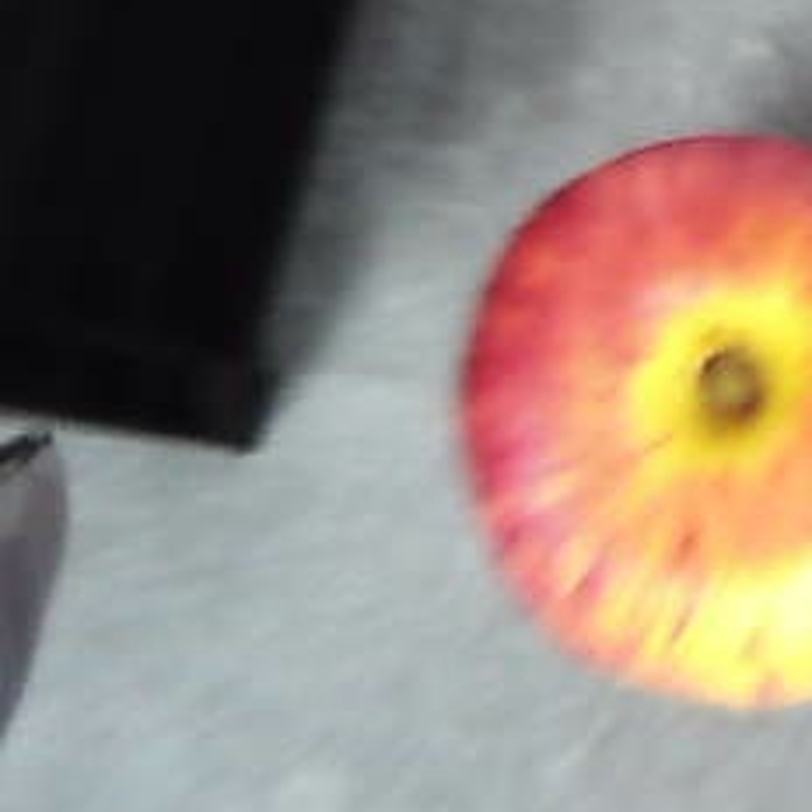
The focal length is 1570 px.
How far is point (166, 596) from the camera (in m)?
0.264
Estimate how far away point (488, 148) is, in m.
0.270
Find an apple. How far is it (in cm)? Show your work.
Pixel: (736, 397)
Edges: (735, 138), (735, 705)
Apparent size = 705 - 138 = 567 px
True size ≈ 6.8 cm
Depth = focal length · true size / apparent size = 1570 · 6.8 / 567 = 18.8 cm
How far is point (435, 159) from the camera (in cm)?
27.2
